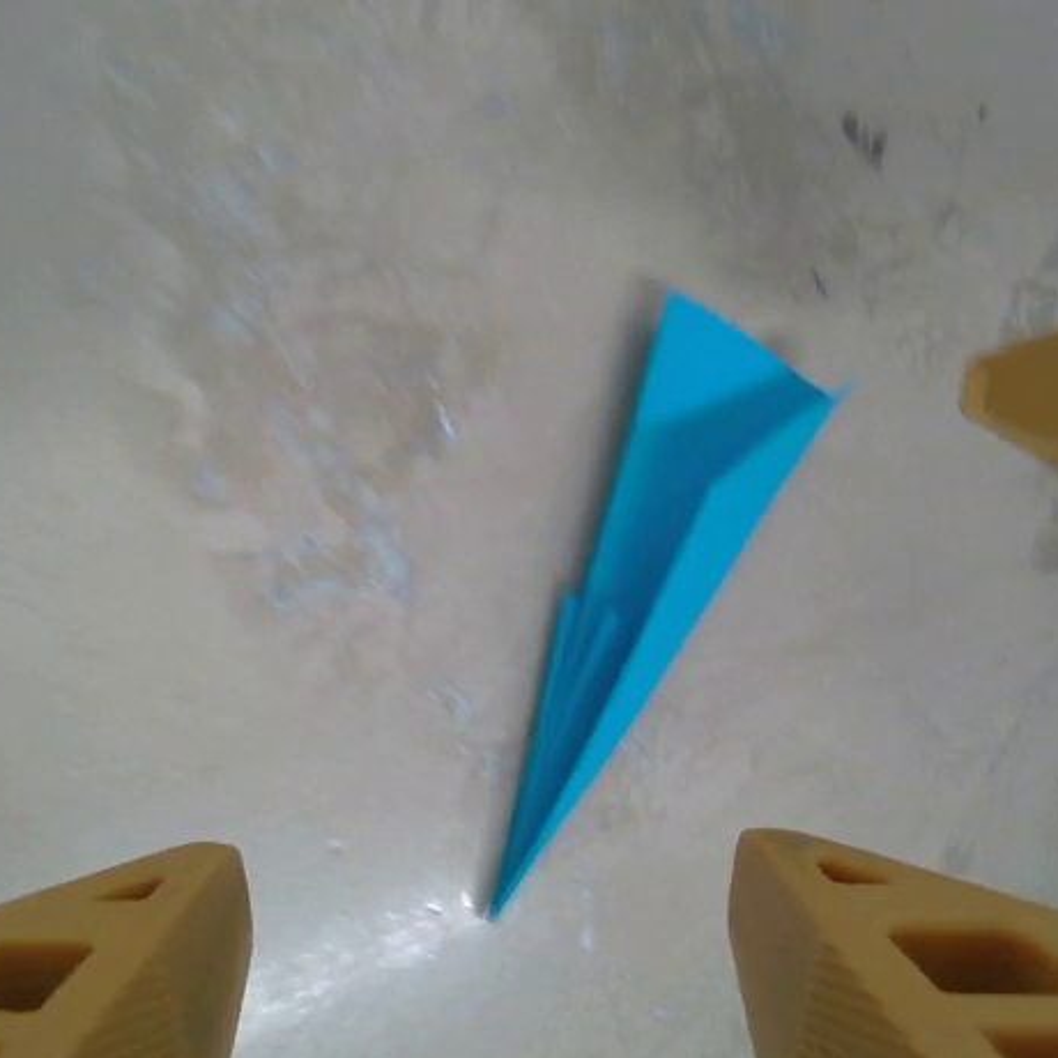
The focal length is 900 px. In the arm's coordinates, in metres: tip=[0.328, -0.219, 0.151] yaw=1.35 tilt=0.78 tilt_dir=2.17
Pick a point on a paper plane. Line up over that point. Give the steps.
Paper plane: at (668, 576)
Going straight down, the gripper lands at: (149, 737)
Offset right in the picture ≈ 0.144 m
Offset up in the picture ≈ 0.042 m
Picture right, in the arm's axes = (cos(yaw), sin(yaw)) = (cos(1.35), sin(1.35)) = (0.219, 0.976)
Picture up, in the arm's axes = (-sin(yaw), cos(yaw)) = (-0.976, 0.219)
Move = offset right · picture right + offset up · picture up = 0.144 · (0.219, 0.976) + 0.042 · (-0.976, 0.219) = (-0.009, 0.150) m
Target = tip + move = (0.328, -0.219) + (-0.009, 0.150) = (0.319, -0.069) m
Distance to move = √((-0.009)² + 0.150²) = 0.150 m
Lined up to begin with (within 0.02 m)? 0.150 ≥ 0.02, so no
